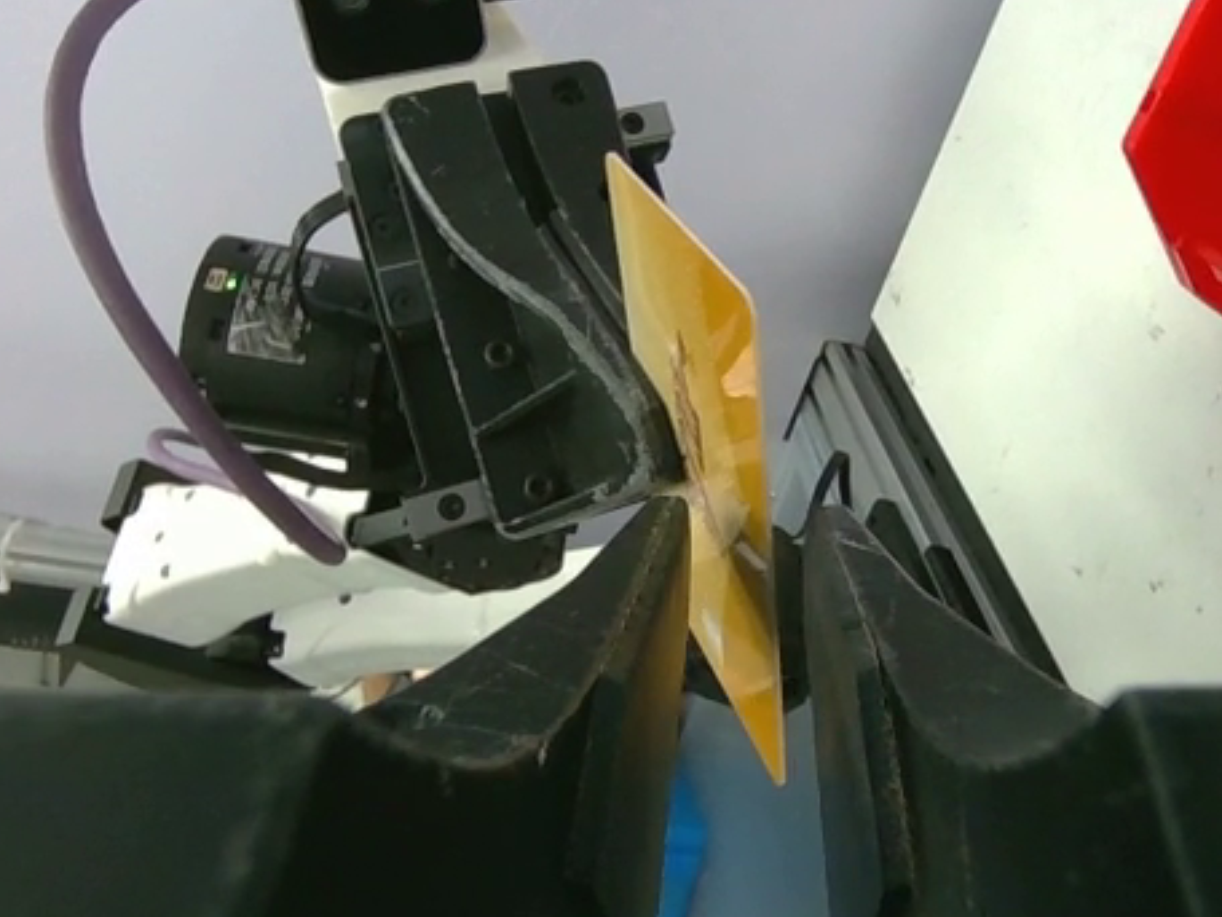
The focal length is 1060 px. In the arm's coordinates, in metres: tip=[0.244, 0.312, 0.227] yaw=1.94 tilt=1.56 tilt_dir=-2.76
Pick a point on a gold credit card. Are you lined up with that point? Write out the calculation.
Gold credit card: pixel (692, 312)
Spot straight below the gripper: right of the picture
Error right in the picture ≈ 0.022 m, after correcting for the viewing angle (in raw pixels, the point is left of the landing spot)
Error up in the picture ≈ 0.017 m
Picture right, in the arm's axes = (cos(yaw), sin(yaw)) = (cos(1.94), sin(1.94)) = (-0.361, 0.933)
Picture up, in the arm's axes = (-sin(yaw), cos(yaw)) = (-0.933, -0.361)
Move = error right × picture right + error up × picture up = 0.022 × (-0.361, 0.933) + 0.017 × (-0.933, -0.361) = (-0.024, 0.014) m
Goal = tip + move = (0.244, 0.312) + (-0.024, 0.014) = (0.220, 0.326) m
Distance to move = √((-0.024)² + 0.014²) = 0.028 m
Lined up (within 0.02 m)? 0.028 ≥ 0.02, so no
